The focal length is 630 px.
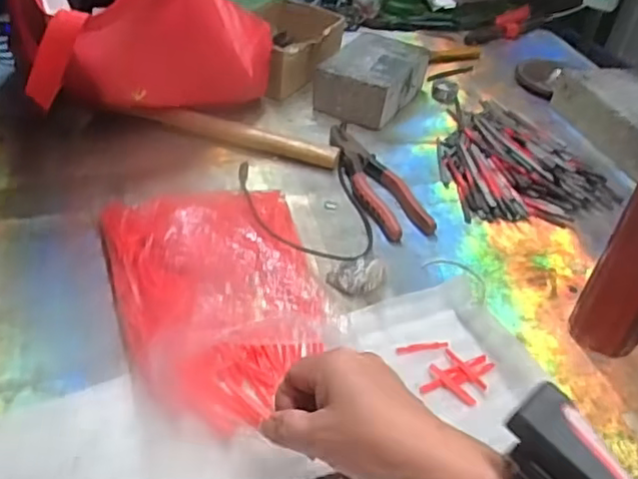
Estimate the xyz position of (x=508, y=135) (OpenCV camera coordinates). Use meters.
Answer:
(0.228, -0.125, 0.760)

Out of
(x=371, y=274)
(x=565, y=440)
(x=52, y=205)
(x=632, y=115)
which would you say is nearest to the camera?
(x=565, y=440)

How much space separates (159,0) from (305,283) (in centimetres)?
30.0

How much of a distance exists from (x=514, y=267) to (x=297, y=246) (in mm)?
220

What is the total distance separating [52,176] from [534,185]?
52.3cm

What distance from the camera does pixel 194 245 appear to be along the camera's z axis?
537 millimetres

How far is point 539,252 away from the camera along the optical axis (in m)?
0.641

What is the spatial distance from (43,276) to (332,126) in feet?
1.232

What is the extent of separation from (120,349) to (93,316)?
0.146ft

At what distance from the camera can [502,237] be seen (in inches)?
25.81

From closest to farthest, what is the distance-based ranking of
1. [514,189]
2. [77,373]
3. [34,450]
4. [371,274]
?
[34,450]
[77,373]
[371,274]
[514,189]

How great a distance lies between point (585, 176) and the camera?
2.428 feet

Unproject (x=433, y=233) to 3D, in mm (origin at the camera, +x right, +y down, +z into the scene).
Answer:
(116, -6, 642)

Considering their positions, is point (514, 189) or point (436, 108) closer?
point (514, 189)

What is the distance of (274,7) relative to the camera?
0.961 metres

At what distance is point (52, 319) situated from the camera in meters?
0.517

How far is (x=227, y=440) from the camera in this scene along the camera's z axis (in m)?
0.440

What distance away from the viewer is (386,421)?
327mm

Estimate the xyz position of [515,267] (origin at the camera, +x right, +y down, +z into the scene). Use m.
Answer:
(0.197, 0.028, 0.632)

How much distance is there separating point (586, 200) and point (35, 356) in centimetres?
57.8

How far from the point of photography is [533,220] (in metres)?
0.684

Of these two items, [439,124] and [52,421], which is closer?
[52,421]
